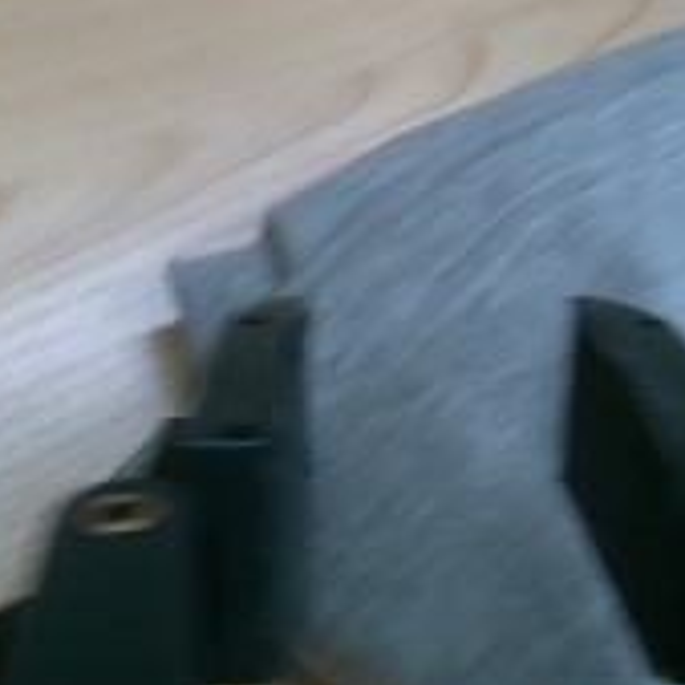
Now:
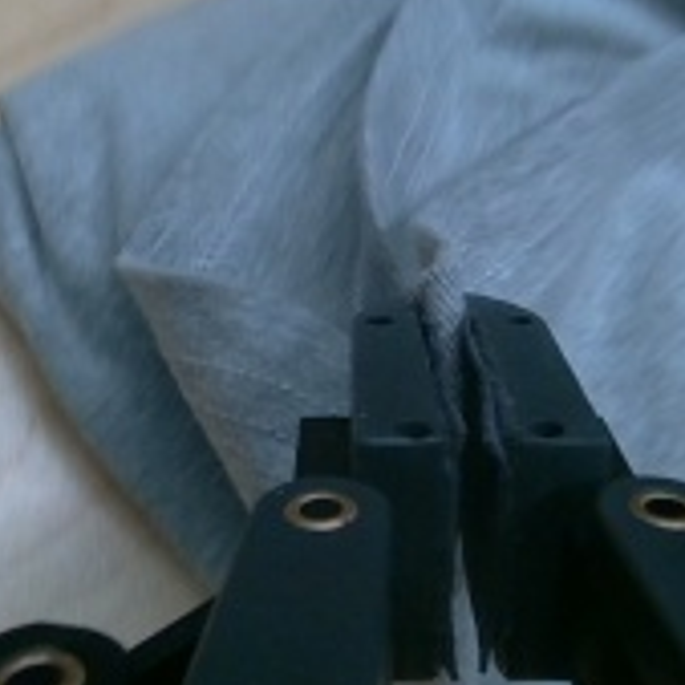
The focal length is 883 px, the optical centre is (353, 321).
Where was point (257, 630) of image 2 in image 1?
on the gripper
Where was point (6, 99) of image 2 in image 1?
[274, 214]
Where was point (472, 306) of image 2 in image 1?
on the gripper
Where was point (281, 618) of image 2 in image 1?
on the gripper
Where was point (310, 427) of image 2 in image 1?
on the gripper
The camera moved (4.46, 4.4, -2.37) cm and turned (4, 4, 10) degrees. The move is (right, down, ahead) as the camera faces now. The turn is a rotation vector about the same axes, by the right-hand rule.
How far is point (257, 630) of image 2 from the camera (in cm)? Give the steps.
In image 1: it moves with the camera, so can't triangulate
Estimated depth ≈ 5.8 cm
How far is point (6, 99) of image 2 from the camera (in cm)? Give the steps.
In image 1: (274, 214)
Lens distortion: small
Without the rotation = (274, 214) rotated by (-4, -4, -10) degrees = (200, 296)
Parallax in y = 296 - 99 = 197 px
Pixels from centre = 296 - 321 = -25 px
Depth = (focal length * move down - pixels from centre * move ahead) / parallax = (883 * 4.4 - (-25) * (-2.37)) / 197 = (3885.2 - 59.25) / 197 = 3825.95 / 197 = 19.4 cm
